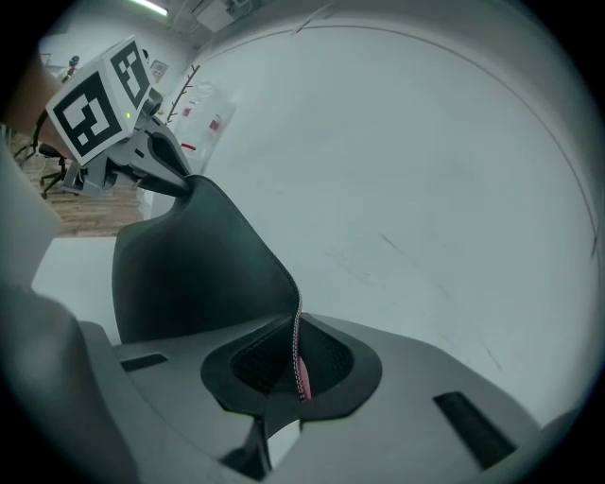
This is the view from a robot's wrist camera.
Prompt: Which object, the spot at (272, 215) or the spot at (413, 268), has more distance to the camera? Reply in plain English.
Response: Of the spot at (272, 215) and the spot at (413, 268), the more remote from the camera is the spot at (272, 215).

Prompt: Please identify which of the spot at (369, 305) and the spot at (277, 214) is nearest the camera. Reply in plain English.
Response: Weighing the spot at (369, 305) against the spot at (277, 214) for camera distance, the nearer is the spot at (369, 305).

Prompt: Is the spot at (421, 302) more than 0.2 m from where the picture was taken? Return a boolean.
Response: true

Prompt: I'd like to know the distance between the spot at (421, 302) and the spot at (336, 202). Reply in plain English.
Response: The distance of the spot at (421, 302) from the spot at (336, 202) is about 0.458 m.

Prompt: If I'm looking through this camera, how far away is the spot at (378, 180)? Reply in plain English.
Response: The spot at (378, 180) sits 0.419 m from the camera.

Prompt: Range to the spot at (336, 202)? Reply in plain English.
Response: In this image, the depth of the spot at (336, 202) is roughly 0.485 m.

